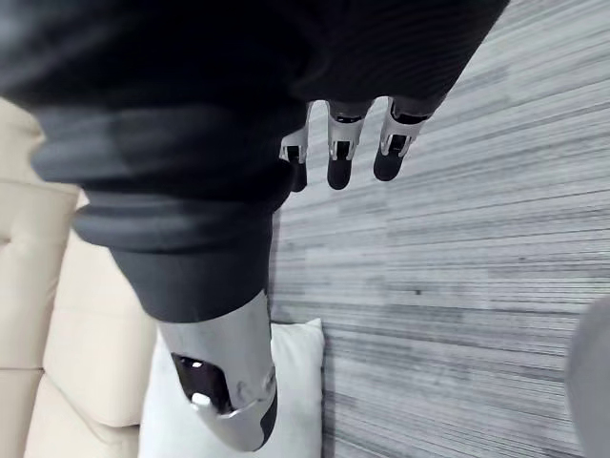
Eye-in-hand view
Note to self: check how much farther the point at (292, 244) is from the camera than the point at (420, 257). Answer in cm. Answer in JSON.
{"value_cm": 24.2}
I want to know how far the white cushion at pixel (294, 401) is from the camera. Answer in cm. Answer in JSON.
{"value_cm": 62.1}
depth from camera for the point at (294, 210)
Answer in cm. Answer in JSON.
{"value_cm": 85.6}
